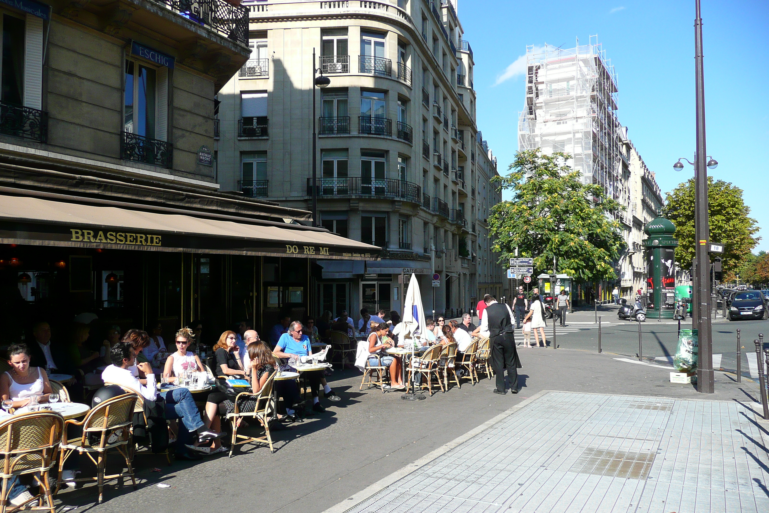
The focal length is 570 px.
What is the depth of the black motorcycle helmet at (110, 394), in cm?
582.0
